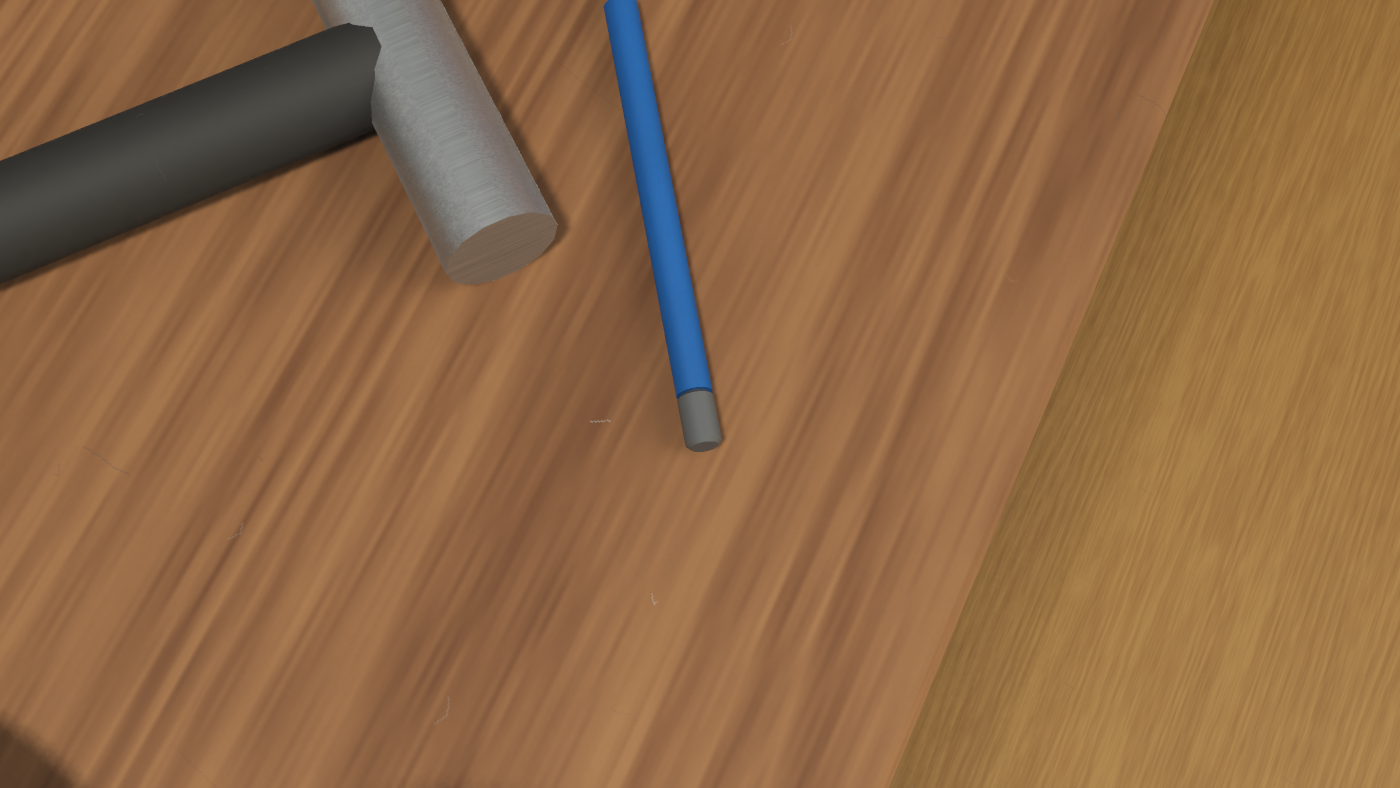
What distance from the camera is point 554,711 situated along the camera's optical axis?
39.7 cm

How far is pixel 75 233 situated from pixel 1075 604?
1023 mm

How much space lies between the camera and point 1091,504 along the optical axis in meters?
1.371

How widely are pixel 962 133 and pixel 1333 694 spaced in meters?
0.985

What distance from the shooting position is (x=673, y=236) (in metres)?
0.430

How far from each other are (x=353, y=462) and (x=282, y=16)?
11.7cm

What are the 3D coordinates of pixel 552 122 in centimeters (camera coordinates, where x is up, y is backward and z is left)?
(6.4, -45.0, 3.5)

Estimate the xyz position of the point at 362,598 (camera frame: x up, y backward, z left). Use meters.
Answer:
(-0.043, -0.406, 0.072)

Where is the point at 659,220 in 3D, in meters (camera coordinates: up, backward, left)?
(0.039, -0.432, 0.009)

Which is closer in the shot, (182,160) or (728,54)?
(182,160)

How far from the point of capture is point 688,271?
1.409 ft

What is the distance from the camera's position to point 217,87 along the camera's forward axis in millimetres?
424

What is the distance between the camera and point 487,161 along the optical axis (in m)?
0.417

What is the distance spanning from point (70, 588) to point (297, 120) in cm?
11.3

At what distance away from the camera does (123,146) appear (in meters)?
0.418

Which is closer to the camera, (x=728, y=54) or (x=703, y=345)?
(x=703, y=345)

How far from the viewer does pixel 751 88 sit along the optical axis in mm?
454

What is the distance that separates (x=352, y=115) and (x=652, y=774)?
0.161 metres

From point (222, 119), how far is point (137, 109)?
20 millimetres

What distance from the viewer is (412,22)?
0.430 meters
